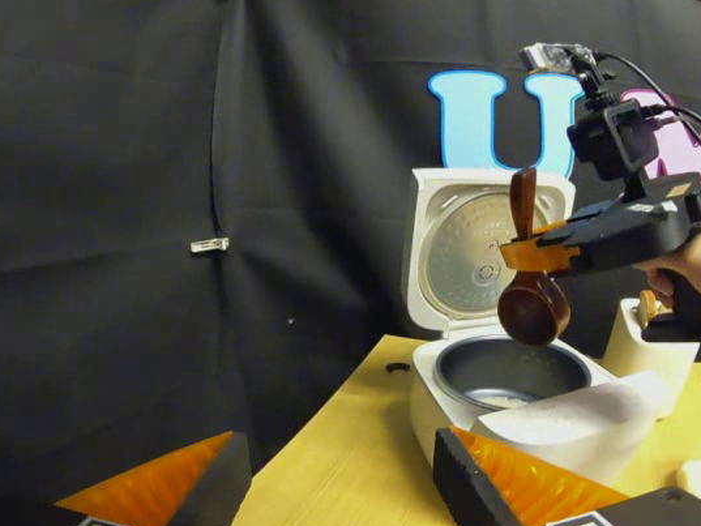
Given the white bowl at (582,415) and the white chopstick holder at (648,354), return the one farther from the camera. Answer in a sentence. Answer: Looking at the white bowl at (582,415) and the white chopstick holder at (648,354), the one further back is the white chopstick holder.
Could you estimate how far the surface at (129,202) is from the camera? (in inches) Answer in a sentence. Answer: Looking through the camera, the surface at (129,202) is about 27.8 inches away.
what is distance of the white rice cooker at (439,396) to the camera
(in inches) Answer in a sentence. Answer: The camera sees the white rice cooker at (439,396) at a depth of 18.3 inches.
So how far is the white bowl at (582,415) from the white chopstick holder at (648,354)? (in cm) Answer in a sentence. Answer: The 3D distance between the white bowl at (582,415) and the white chopstick holder at (648,354) comes to 28.9 centimetres.
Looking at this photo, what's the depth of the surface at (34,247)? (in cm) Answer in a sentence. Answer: The surface at (34,247) appears at a camera distance of 52.5 centimetres.
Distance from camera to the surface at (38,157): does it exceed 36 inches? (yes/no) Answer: no
